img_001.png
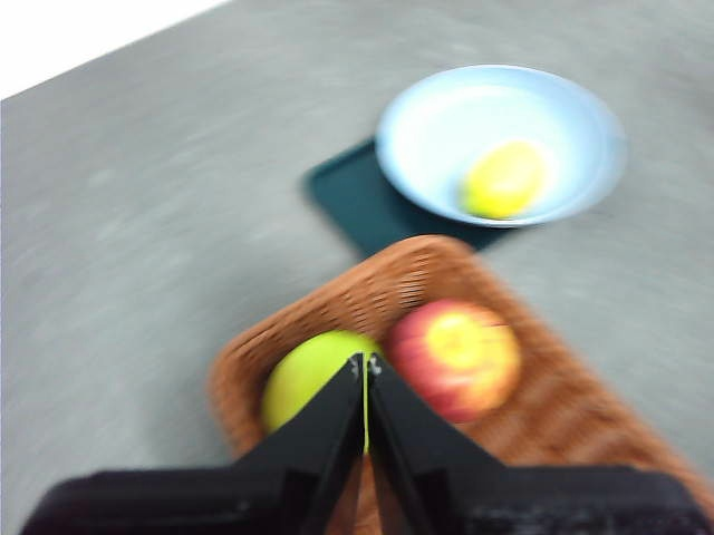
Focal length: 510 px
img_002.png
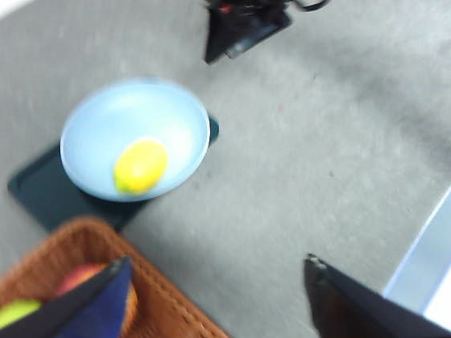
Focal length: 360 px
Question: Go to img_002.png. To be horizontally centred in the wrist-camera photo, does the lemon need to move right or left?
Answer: right

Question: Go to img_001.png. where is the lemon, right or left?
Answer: right

